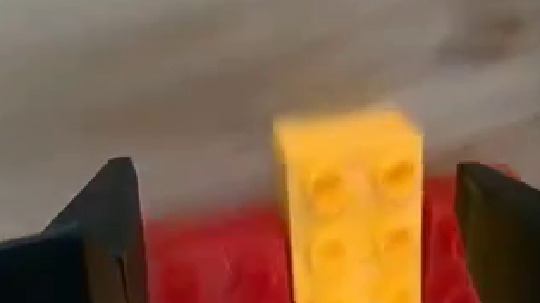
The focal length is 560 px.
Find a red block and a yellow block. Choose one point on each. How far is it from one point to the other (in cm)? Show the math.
Red block: pixel (219, 260), depth ≈ 12.5 cm
Yellow block: pixel (353, 154), depth ≈ 12.5 cm
Gap across the image ≈ 3.9 cm
Depth gap = 12.5 - 12.5 = 0.0 cm
Total distance = √(gap across the image² + depth gap²) = √(3.9² + 0.0²) = 3.9 cm
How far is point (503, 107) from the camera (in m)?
0.159
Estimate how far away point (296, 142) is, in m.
0.132
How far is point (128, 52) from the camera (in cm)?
12.7
